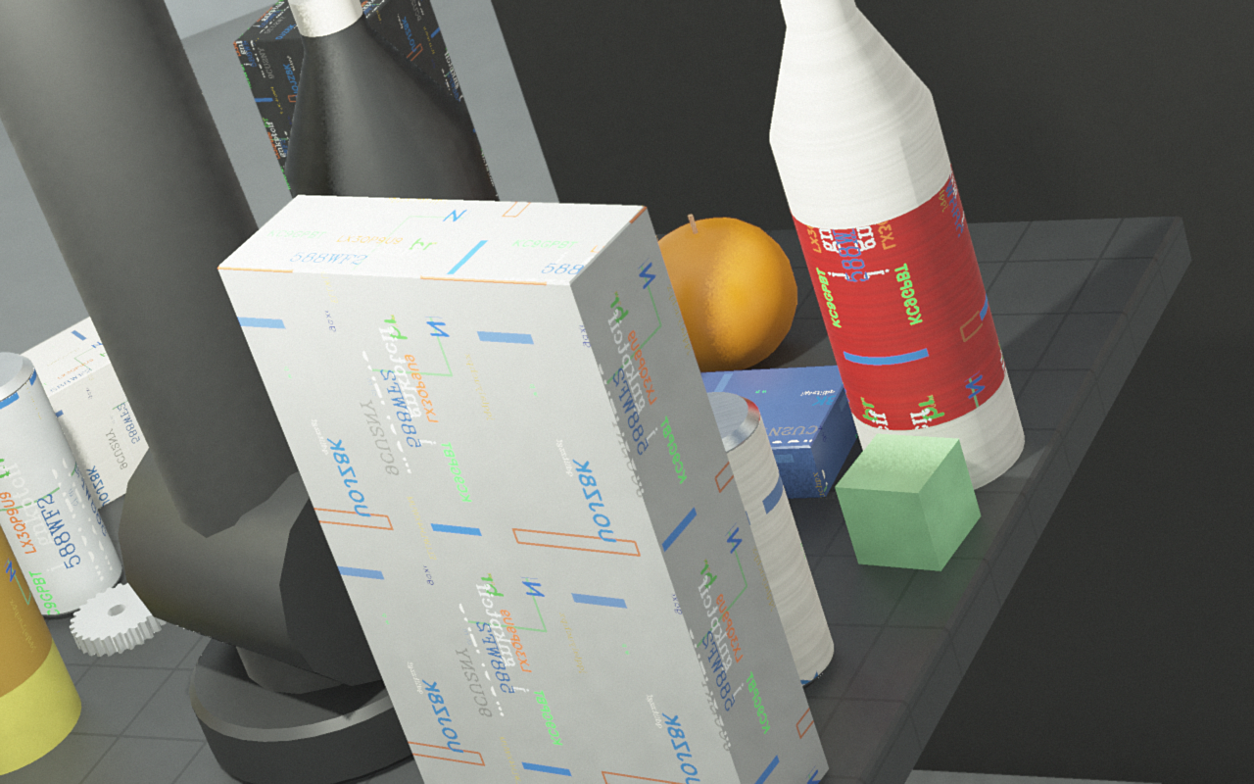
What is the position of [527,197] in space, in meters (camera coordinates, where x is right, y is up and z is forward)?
(-0.108, 0.211, 3.593)

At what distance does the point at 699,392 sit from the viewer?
4.299 ft

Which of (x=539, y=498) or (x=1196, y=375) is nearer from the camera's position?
(x=539, y=498)

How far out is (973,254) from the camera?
5.026 feet

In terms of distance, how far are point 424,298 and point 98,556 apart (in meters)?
0.47

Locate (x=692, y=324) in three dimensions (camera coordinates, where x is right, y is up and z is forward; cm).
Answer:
(3.3, 3.4, 167.8)

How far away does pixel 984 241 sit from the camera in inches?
69.43

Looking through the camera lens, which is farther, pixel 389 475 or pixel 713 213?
pixel 713 213

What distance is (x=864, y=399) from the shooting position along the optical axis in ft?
5.08

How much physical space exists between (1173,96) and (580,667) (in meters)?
0.87

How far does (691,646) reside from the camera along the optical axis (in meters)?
1.32

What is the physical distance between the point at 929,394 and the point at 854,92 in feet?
0.50

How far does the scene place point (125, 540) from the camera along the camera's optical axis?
1518mm

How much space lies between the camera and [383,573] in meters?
1.40

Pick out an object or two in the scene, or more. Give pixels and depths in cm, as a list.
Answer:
- gear [113, 622]: 166.6 cm

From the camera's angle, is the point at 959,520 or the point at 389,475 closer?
the point at 389,475

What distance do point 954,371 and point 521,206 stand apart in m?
0.30

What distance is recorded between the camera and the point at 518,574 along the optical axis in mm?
1349
